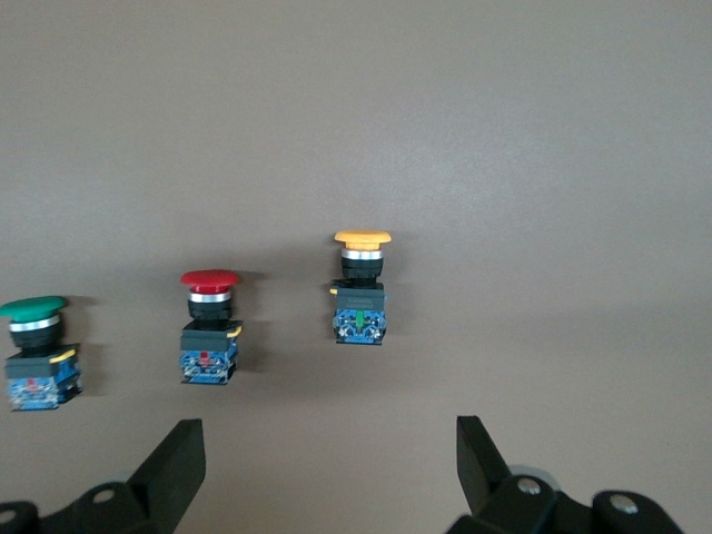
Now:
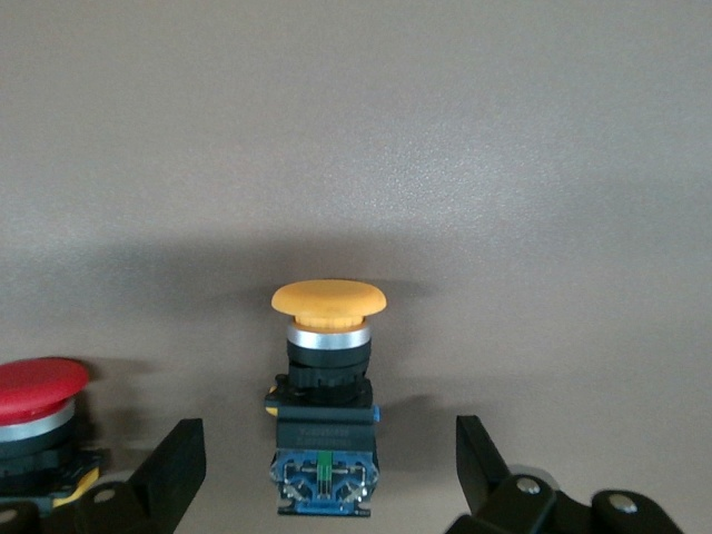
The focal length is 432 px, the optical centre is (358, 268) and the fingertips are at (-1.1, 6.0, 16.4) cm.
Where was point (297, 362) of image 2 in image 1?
[347, 266]
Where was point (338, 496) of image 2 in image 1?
[366, 335]
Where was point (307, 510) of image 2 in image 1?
[350, 340]
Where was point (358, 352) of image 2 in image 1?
[377, 262]
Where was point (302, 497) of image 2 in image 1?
[348, 335]
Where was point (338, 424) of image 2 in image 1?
[367, 297]
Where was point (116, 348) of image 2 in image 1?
[248, 266]
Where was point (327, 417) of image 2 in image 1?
[362, 294]
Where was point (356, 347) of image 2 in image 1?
[376, 259]
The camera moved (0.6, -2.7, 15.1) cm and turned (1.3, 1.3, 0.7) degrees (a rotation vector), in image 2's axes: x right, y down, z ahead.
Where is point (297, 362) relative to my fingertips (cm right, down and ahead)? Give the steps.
In image 1: (347, 266)
Lens distortion: small
With the camera's turn undone = (347, 266) rotated by (-1.3, -1.3, -0.7) degrees = (337, 276)
Disparity in y = 276 - 362 = -86 px
Pixels from centre = 276 - 268 = 8 px
Depth = (focal length · move down - pixels from centre · move ahead) / disparity = (432 · (-2.7) - 8 · 15.1) / (-86) = (-1166.4 - 120.8) / (-86) = -1287.2 / (-86) = 15.0 cm
Right of the camera = (x - centre x) · depth / focal length = (297 - 358) · 15.0 / 432 = -2.1 cm
Down from the camera = (y - centre y) · depth / focal length = (362 - 268) · 15.0 / 432 = 3.3 cm
From the fingertips = (right, down, depth) - fingertips = (-2.1, 3.3, 15.0) - (-1.1, 6.0, 16.4) = (-1.0, -2.7, -1.4) cm
Between the fingers? no
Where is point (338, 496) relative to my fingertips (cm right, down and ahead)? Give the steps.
In image 1: (366, 335)
Lens distortion: small
With the camera's turn undone = (366, 335) rotated by (-1.3, -1.3, -0.7) degrees = (357, 345)
Disparity in y = 345 - 496 = -151 px
Pixels from centre = 345 - 268 = 77 px
Depth = (focal length · move down - pixels from centre · move ahead) / disparity = (432 · (-2.7) - 77 · 15.1) / (-151) = (-1166.4 - 1162.7) / (-151) = -2329.1 / (-151) = 15.4 cm
Right of the camera = (x - centre x) · depth / focal length = (338 - 358) · 15.4 / 432 = -0.7 cm
Down from the camera = (y - centre y) · depth / focal length = (496 - 268) · 15.4 / 432 = 8.1 cm
From the fingertips = (right, down, depth) - fingertips = (-0.7, 8.1, 15.4) - (-1.1, 6.0, 16.4) = (0.4, 2.1, -1.0) cm
Between the fingers? no
